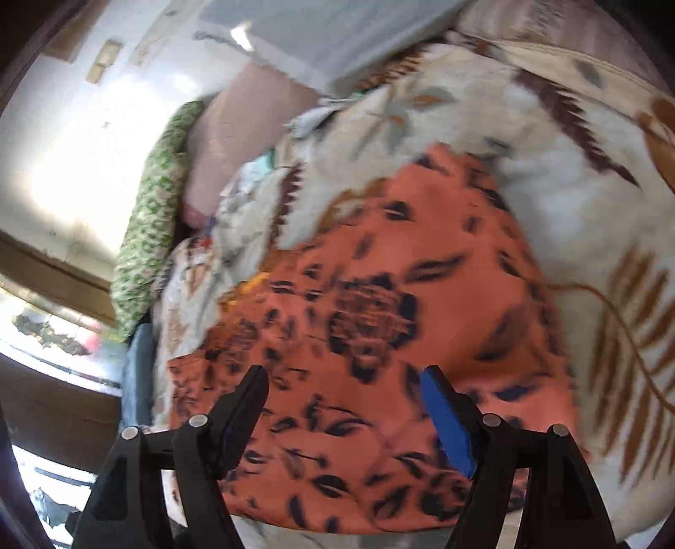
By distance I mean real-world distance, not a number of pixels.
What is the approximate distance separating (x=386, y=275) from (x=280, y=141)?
1.443 ft

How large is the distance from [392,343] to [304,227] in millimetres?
212

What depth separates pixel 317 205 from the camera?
1.030ft

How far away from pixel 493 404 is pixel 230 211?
56.3cm

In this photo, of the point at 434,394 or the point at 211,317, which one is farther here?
the point at 211,317

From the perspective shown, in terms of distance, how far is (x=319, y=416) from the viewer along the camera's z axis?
16.7 centimetres

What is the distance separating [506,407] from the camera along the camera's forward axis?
0.099 meters

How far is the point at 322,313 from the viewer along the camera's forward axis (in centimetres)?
20.1

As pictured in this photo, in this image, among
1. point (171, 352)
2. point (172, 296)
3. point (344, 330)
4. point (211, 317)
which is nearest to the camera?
point (344, 330)

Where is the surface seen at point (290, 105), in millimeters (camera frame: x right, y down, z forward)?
(-103, -383, 406)

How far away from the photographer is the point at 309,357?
196mm

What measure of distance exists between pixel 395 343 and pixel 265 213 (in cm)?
33.2

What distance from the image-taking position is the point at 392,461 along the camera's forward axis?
129 mm

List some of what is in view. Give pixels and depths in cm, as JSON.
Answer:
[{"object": "garment", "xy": [371, 338], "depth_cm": 16.7}]

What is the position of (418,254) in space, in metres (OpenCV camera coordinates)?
(0.049, -0.028, 0.160)

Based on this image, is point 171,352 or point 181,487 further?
point 171,352

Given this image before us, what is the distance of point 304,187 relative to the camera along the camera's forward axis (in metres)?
0.345

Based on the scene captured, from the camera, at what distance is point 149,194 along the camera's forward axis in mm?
466
